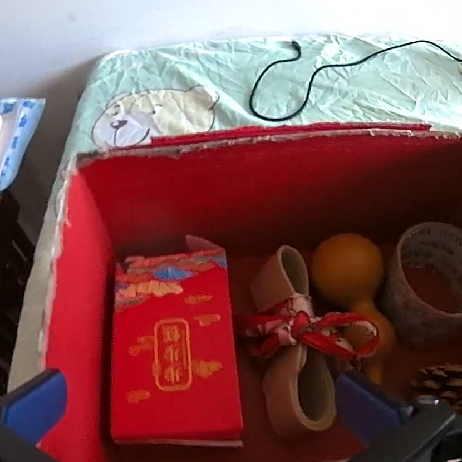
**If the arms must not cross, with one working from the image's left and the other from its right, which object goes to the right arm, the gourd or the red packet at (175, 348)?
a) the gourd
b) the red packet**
a

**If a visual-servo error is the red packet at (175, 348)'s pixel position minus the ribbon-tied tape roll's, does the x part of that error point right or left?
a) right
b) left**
b

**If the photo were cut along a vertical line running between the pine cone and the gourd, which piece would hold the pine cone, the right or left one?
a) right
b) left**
a

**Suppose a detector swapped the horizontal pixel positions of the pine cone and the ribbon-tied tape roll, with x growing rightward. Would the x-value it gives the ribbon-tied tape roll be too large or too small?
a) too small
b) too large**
b

